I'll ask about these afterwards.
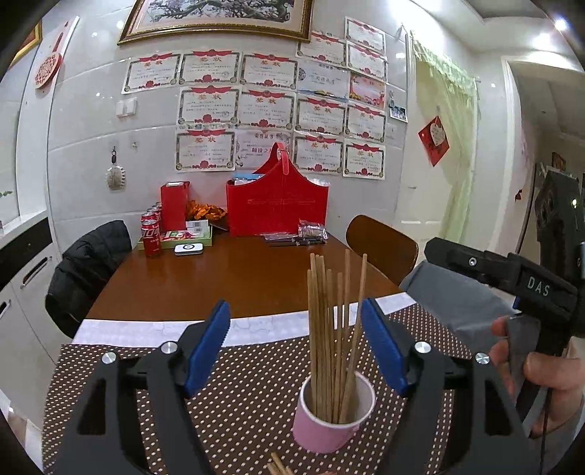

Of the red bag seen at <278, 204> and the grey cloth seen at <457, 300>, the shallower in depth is the grey cloth.
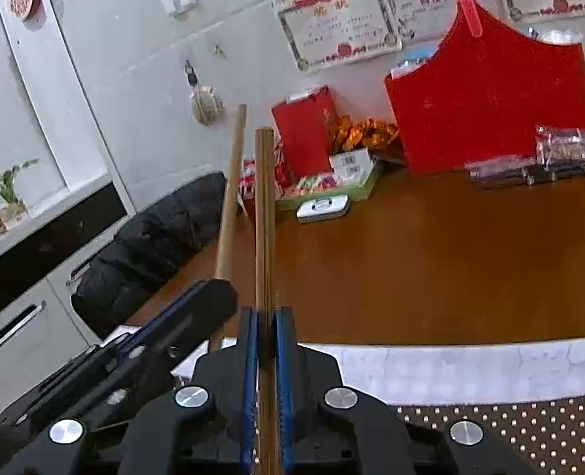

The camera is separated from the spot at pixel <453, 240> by 542 mm.
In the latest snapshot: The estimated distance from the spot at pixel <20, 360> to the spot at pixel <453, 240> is 1225 mm.
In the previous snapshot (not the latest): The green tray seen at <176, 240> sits 725 mm from the camera.
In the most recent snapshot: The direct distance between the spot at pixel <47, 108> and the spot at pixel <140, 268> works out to 1081 mm.
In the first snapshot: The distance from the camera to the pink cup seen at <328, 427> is 156 mm.
